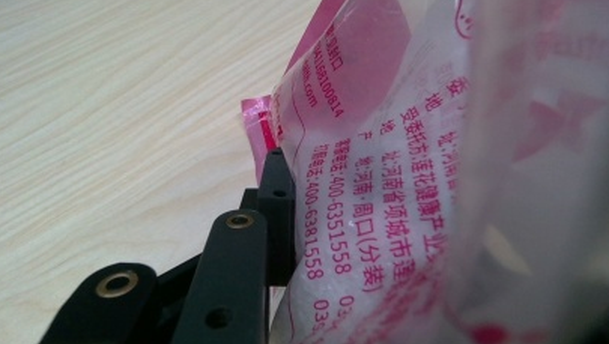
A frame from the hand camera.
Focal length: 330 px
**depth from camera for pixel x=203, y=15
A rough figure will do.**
0.24 m

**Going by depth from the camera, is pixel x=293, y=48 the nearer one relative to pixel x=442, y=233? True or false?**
false

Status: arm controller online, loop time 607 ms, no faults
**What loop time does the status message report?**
607 ms

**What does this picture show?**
A black gripper is next to a clear plastic package with pink printing, on a pale wood-grain surface.

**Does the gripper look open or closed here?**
It can't be told for sure

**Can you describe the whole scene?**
A light surface with a wood-grain pattern fills the background. Black jointed gripper parts come in from the lower left, beside a crinkled plastic package printed with pink Chinese text and phone numbers. The right side of the package is close to the camera and blurry.

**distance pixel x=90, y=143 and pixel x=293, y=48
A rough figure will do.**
0.13 m

